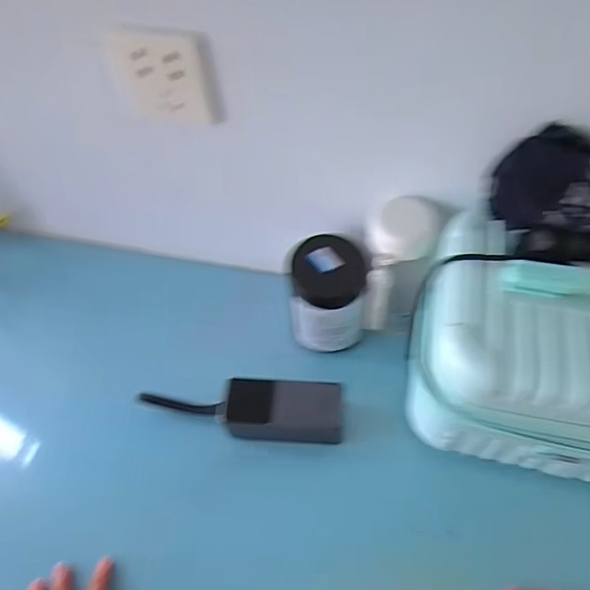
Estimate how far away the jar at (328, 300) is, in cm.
58.1
